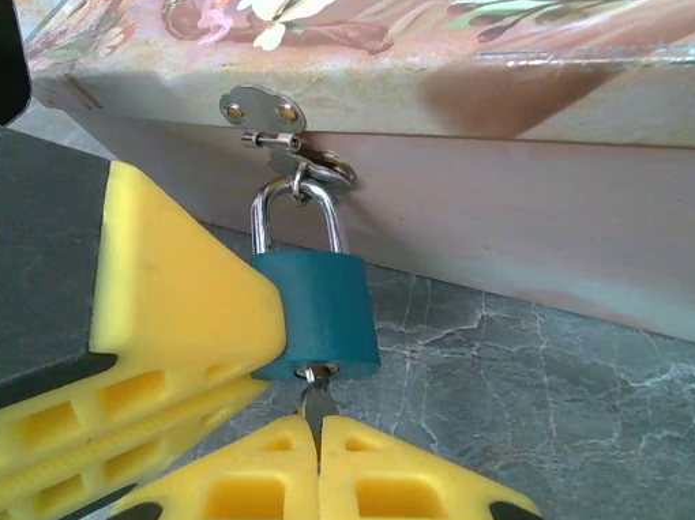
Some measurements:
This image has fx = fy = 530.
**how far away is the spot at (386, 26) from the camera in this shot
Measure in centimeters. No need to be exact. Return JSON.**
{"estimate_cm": 9}

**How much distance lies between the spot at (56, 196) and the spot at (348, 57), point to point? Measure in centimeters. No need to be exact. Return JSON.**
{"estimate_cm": 5}

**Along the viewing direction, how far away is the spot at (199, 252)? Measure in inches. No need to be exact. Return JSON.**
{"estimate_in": 3}

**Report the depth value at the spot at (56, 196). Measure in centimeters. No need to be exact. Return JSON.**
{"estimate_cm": 7}

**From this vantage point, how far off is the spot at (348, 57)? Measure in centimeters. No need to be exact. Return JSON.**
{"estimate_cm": 9}

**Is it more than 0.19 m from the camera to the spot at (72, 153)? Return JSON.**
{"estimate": false}

